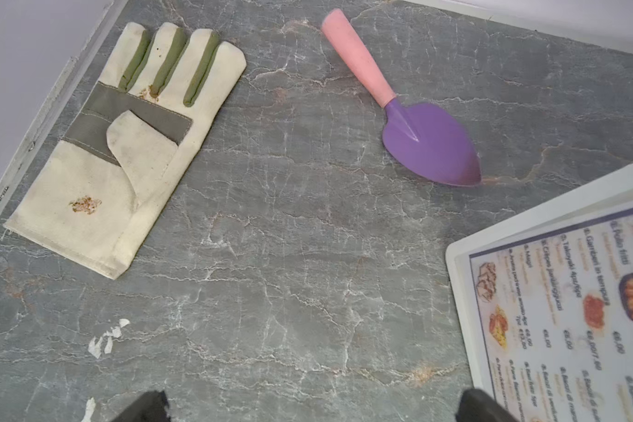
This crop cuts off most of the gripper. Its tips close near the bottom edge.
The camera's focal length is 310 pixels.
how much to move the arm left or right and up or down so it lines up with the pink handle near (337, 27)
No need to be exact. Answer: Lining the jaws up with the pink handle requires a translation of 3 centimeters right and 12 centimeters up.
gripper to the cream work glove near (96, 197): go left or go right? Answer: Measured against the claw, the cream work glove lies left.
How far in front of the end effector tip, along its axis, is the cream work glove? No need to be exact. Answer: Measured along the approach axis, the fingertips are short of the cream work glove by 22 centimeters.
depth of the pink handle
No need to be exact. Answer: The camera sees the pink handle at a depth of 31 centimeters.
